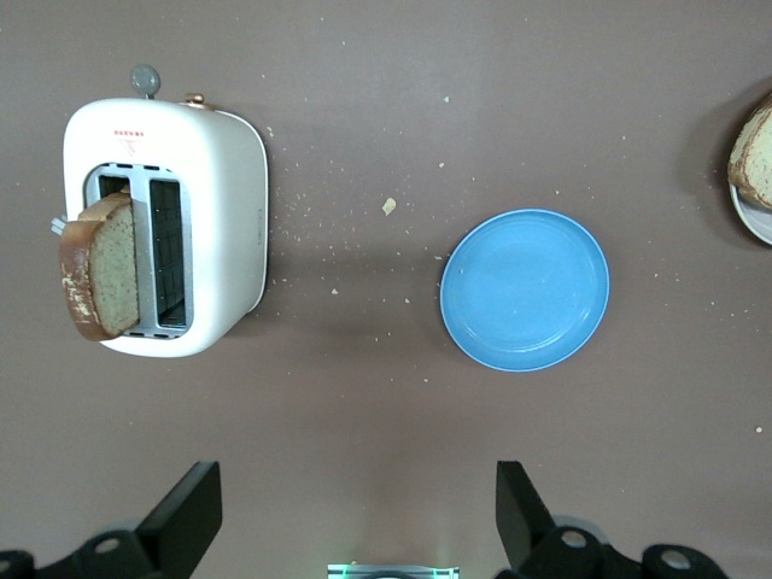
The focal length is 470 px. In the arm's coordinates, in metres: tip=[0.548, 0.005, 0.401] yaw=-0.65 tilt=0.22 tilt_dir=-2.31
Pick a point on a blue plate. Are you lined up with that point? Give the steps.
Blue plate: at (524, 290)
Where the gripper would land: (387, 243)
Gap right in the image: about 0.164 m
Gap up in the image: about -0.059 m
Image right, in the arm's axes = (cos(yaw), sin(yaw)) = (cos(-0.65), sin(-0.65)) = (0.796, -0.605)
Image up, in the arm's axes = (-sin(yaw), cos(yaw)) = (0.605, 0.796)
Move = gap right * image right + gap up * image up = 0.164 * (0.796, -0.605) + (-0.059) * (0.605, 0.796) = (0.095, -0.146) m
Goal = tip + move = (0.548, 0.005) + (0.095, -0.146) = (0.643, -0.141) m
Length of the move = sqrt(0.095^2 + (-0.146)^2) = 0.174 m
Lined up (within 0.02 m)? 0.174 >= 0.02, so no
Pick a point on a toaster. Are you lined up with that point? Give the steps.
Toaster: at (191, 163)
Where the gripper would land: (387, 243)
Gap right in the image: about -0.152 m
Gap up in the image: about 0.099 m
Image right, in the arm's axes = (cos(yaw), sin(yaw)) = (cos(-0.65), sin(-0.65)) = (0.796, -0.605)
Image up, in the arm's axes = (-sin(yaw), cos(yaw)) = (0.605, 0.796)
Move = gap right * image right + gap up * image up = -0.152 * (0.796, -0.605) + 0.099 * (0.605, 0.796) = (-0.061, 0.171) m
Goal = tip + move = (0.548, 0.005) + (-0.061, 0.171) = (0.487, 0.176) m
Length of the move = sqrt((-0.061)^2 + 0.171^2) = 0.182 m
Lined up (within 0.02 m)? 0.182 >= 0.02, so no
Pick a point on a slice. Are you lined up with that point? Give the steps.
Slice: at (98, 258)
Where the gripper would land: (387, 243)
Gap right in the image: about -0.207 m
Gap up in the image: about 0.035 m, ignoring height (the point only appears below the landing spot because of the viewpoint)
Image right, in the arm's axes = (cos(yaw), sin(yaw)) = (cos(-0.65), sin(-0.65)) = (0.796, -0.605)
Image up, in the arm's axes = (-sin(yaw), cos(yaw)) = (0.605, 0.796)
Move = gap right * image right + gap up * image up = -0.207 * (0.796, -0.605) + 0.035 * (0.605, 0.796) = (-0.144, 0.153) m
Goal = tip + move = (0.548, 0.005) + (-0.144, 0.153) = (0.404, 0.158) m
Length of the move = sqrt((-0.144)^2 + 0.153^2) = 0.210 m
Lined up (within 0.02 m)? 0.210 >= 0.02, so no
